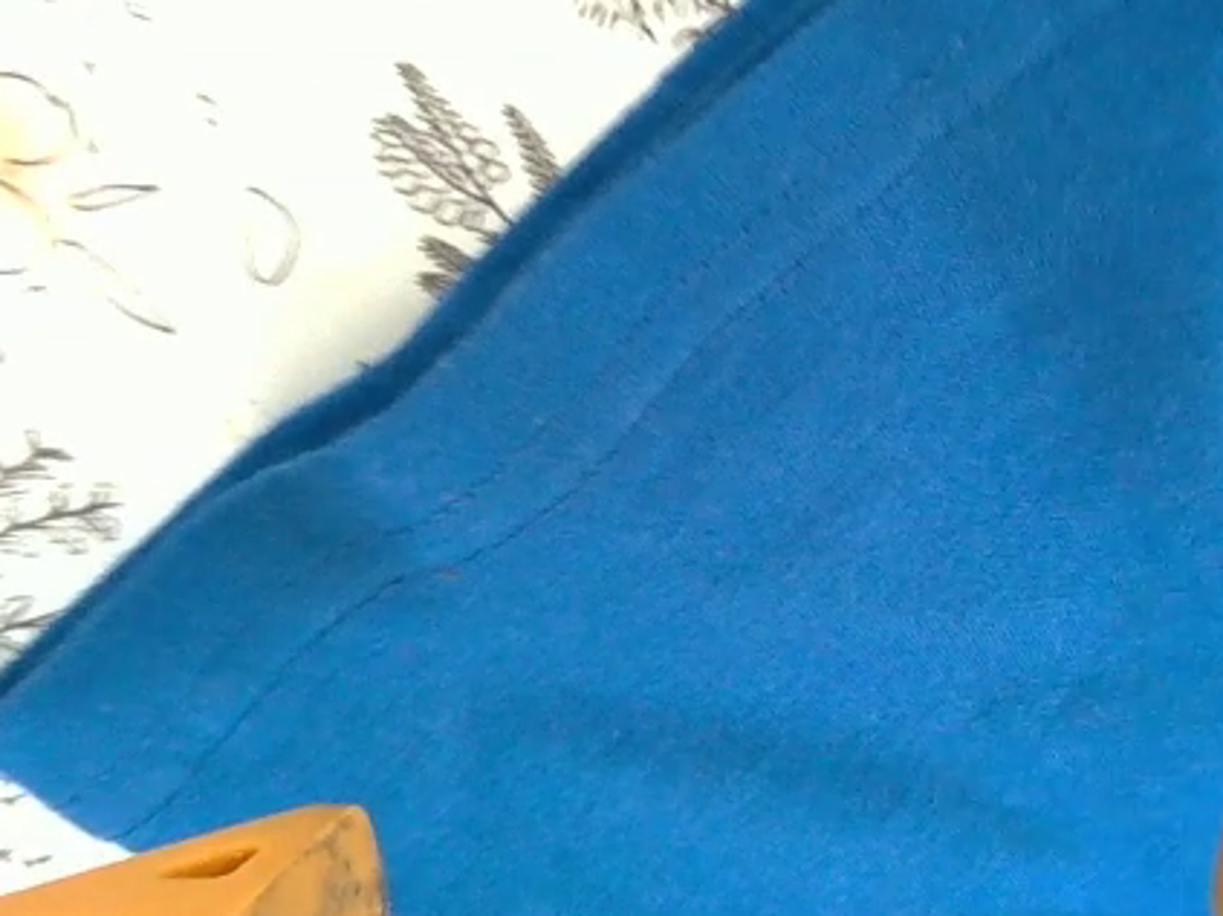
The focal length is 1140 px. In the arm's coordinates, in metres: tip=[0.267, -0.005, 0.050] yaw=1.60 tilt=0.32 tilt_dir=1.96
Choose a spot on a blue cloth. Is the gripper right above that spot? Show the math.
Blue cloth: at (1105, 382)
Going straight down, the gripper lands at: (688, 625)
Error right in the image ≈ 0.051 m
Error up in the image ≈ 0.025 m
Image right, in the arm's axes = (cos(yaw), sin(yaw)) = (cos(1.60), sin(1.60)) = (-0.029, 1.000)
Image up, in the arm's axes = (-sin(yaw), cos(yaw)) = (-1.000, -0.029)
Move = error right · image right + error up · image up = 0.051 · (-0.029, 1.000) + 0.025 · (-1.000, -0.029) = (-0.026, 0.050) m
Target = tip + move = (0.267, -0.005) + (-0.026, 0.050) = (0.241, 0.045) m
Length of the move = √((-0.026)² + 0.050²) = 0.056 m
Lined up (within 0.02 m)? 0.056 ≥ 0.02, so no
